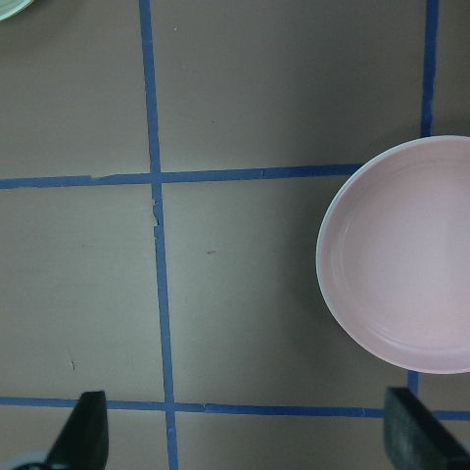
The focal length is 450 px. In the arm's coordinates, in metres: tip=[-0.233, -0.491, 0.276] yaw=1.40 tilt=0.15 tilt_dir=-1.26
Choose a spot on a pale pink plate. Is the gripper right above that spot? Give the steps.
Pale pink plate: pixel (416, 255)
Going straight down, the gripper lands at: (259, 245)
Gap right in the image ≈ 0.142 m
Gap up in the image ≈ -0.005 m
Image right, in the arm's axes = (cos(yaw), sin(yaw)) = (cos(1.40), sin(1.40)) = (0.170, 0.985)
Image up, in the arm's axes = (-sin(yaw), cos(yaw)) = (-0.985, 0.170)
Move = gap right × image right + gap up × image up = 0.142 × (0.170, 0.985) + (-0.005) × (-0.985, 0.170) = (0.029, 0.139) m
Goal = tip + move = (-0.233, -0.491) + (0.029, 0.139) = (-0.204, -0.352) m
Length of the move = √(0.029² + 0.139²) = 0.142 m
Lined up (within 0.02 m)? 0.142 ≥ 0.02, so no
